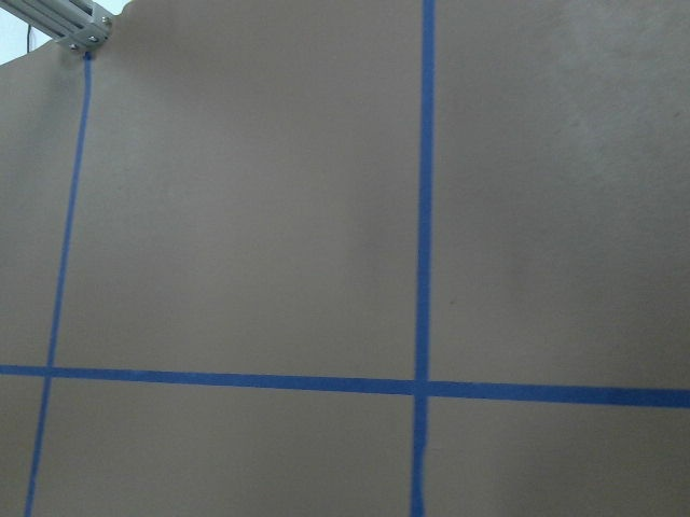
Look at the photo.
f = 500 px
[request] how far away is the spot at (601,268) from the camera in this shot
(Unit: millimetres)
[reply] 302 mm
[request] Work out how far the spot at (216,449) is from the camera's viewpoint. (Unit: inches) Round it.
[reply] 16 in
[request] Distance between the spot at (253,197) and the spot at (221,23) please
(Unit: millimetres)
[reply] 192 mm
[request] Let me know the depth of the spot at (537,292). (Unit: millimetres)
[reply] 315 mm
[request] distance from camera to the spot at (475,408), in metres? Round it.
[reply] 0.32 m
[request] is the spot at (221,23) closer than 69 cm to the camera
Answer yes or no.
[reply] Yes
